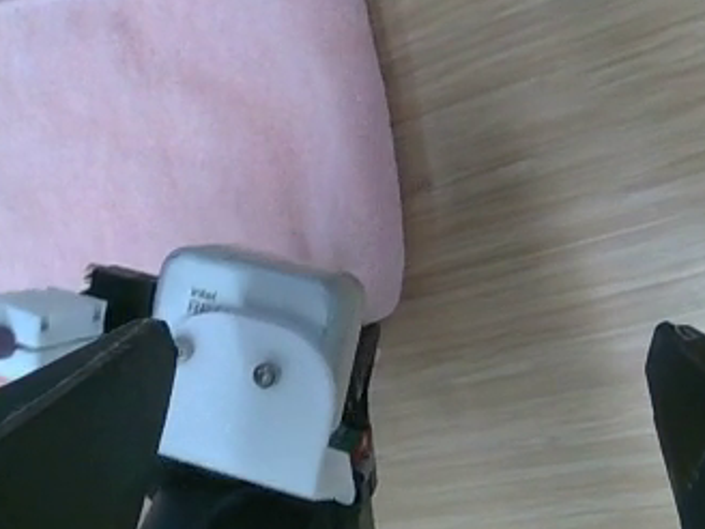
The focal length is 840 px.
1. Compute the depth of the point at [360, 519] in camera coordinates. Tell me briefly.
Around 23.8 cm.
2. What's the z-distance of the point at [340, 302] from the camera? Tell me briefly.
It's roughly 18.0 cm from the lens.
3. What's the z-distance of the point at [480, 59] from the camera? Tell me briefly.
30.8 cm or so.
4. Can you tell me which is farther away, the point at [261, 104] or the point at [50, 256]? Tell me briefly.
It's the point at [50, 256].
